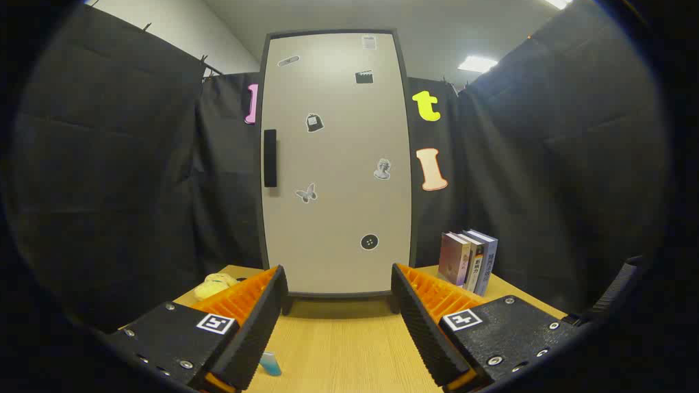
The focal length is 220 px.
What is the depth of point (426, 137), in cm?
124.5
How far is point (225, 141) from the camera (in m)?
1.144
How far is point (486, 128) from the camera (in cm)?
104.0
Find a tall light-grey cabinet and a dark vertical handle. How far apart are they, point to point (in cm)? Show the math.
Tall light-grey cabinet: at (336, 166), depth: about 49.6 cm
Dark vertical handle: at (270, 158), depth: about 47.5 cm
Gap in the image plane: about 14.5 cm
Depth gap = 49.6 - 47.5 = 2.1 cm
Total distance = sqrt(gap in the image plane^2 + depth gap^2) = sqrt(14.5^2 + 2.1^2) = 14.7 cm
